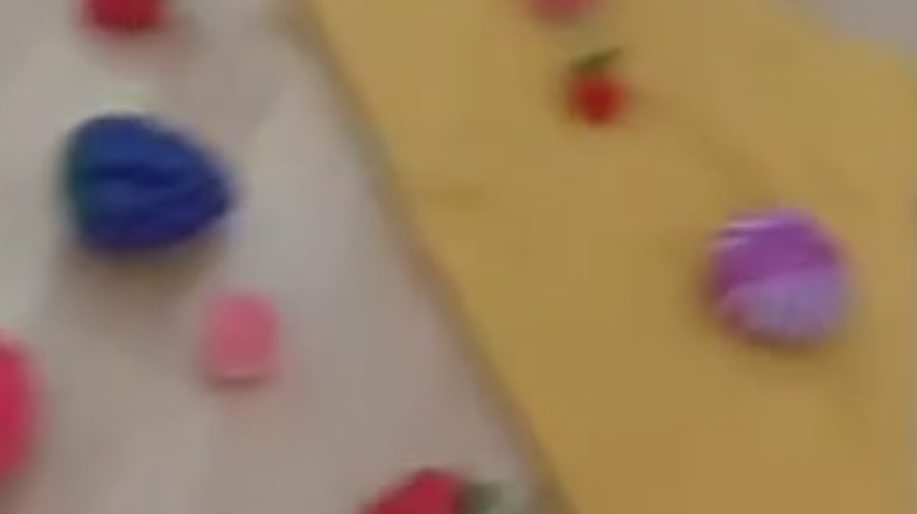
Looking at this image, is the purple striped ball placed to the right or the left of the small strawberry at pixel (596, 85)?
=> Right.
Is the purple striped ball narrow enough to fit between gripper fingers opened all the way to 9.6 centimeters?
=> Yes.
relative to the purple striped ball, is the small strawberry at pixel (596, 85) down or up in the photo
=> Up.
